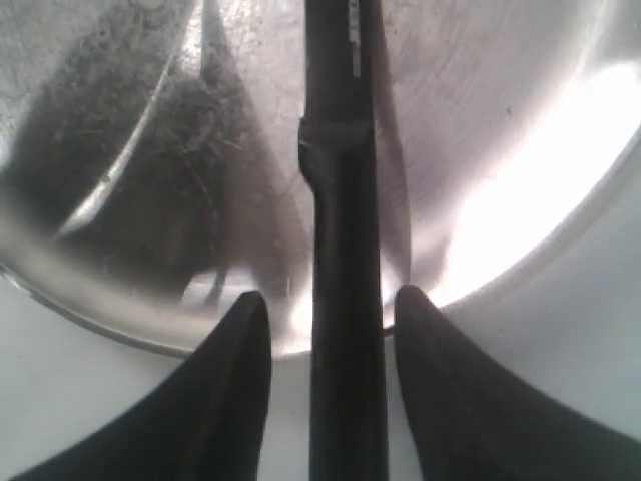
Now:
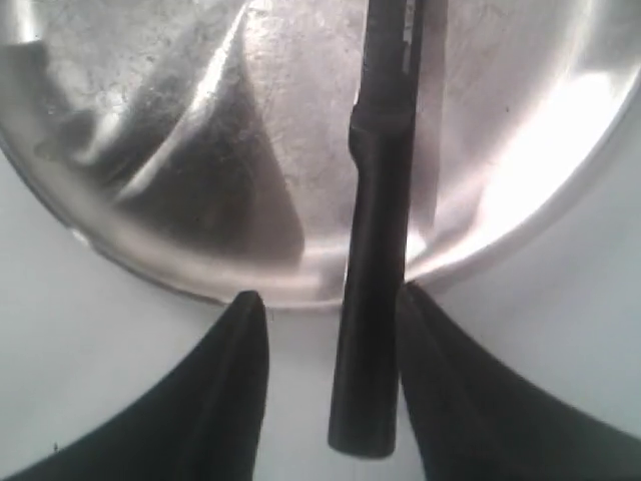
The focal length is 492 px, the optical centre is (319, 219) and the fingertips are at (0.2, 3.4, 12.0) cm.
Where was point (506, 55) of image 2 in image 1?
[509, 43]
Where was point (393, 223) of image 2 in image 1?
[360, 265]
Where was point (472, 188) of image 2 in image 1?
[462, 209]
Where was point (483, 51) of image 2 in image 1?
[479, 37]
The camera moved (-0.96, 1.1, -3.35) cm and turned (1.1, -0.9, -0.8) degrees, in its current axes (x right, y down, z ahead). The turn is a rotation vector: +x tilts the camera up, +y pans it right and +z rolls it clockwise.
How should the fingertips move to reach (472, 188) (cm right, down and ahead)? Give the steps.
Match in image 1: (462, 209)
Lens distortion: small
Corrected for the turn = (462, 209) rotated by (-1.1, 0.9, 0.8) degrees = (470, 220)
Disparity in y = 220 - 188 = 32 px
Pixels from centre = 220 - 219 = 1 px
Depth = (focal length · move down - pixels from centre · move ahead) / disparity = (492 · 1.1 - 1 · (-3.35)) / 32 = (541.2 - (-3.35)) / 32 = 544.55 / 32 = 17.0 cm
Right of the camera = (x - centre x) · depth / focal length = (472 - 319) · 17.0 / 492 = 5.3 cm
Down from the camera = (y - centre y) · depth / focal length = (188 - 219) · 17.0 / 492 = -1.1 cm
From the fingertips = (right, down, depth) - fingertips = (5.3, -1.1, 17.0) - (0.2, 3.4, 12.0) = (5.1, -4.5, 5.0) cm
Would the fingertips close on that exact spot? no
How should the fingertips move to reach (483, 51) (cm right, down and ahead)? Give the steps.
Match in image 1: (479, 37)
Lens distortion: small
Corrected for the turn = (479, 37) rotated by (-1.1, 0.9, 0.8) degrees = (489, 49)
Disparity in x = 489 - 483 = 6 px, too small to triangulate
Estimated depth ≈ 17.2 cm
Right of the camera = (x - centre x) · depth / focal length = (483 - 319) · 17.2 / 492 = 5.7 cm
Down from the camera = (y - centre y) · depth / focal length = (51 - 219) · 17.2 / 492 = -5.9 cm
From the fingertips = (right, down, depth) - fingertips = (5.7, -5.9, 17.2) - (0.2, 3.4, 12.0) = (5.5, -9.3, 5.2) cm
Would the fingertips close on that exact spot? no
